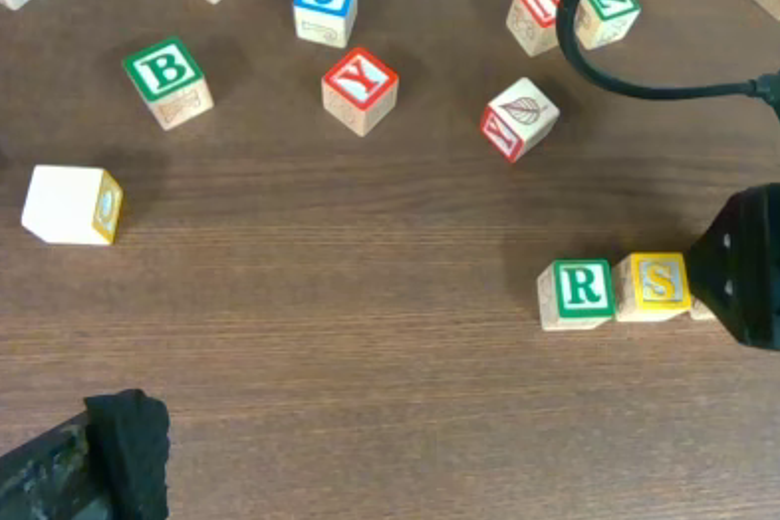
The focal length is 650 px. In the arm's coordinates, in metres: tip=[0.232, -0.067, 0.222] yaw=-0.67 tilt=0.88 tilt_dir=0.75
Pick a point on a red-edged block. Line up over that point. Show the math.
Red-edged block: at (358, 84)
Going straight down, the gripper lands at: (393, 457)
Gap right in the image ≈ -0.032 m
Gap up in the image ≈ 0.184 m
Image right, in the arm's axes = (cos(yaw), sin(yaw)) = (cos(-0.67), sin(-0.67)) = (0.784, -0.621)
Image up, in the arm's axes = (-sin(yaw), cos(yaw)) = (0.621, 0.784)
Move = gap right × image right + gap up × image up = -0.032 × (0.784, -0.621) + 0.184 × (0.621, 0.784) = (0.089, 0.164) m
Goal = tip + move = (0.232, -0.067) + (0.089, 0.164) = (0.321, 0.097) m
Distance to move = √(0.089² + 0.164²) = 0.187 m
Lined up before the move (within 0.02 m)? 0.187 ≥ 0.02, so no
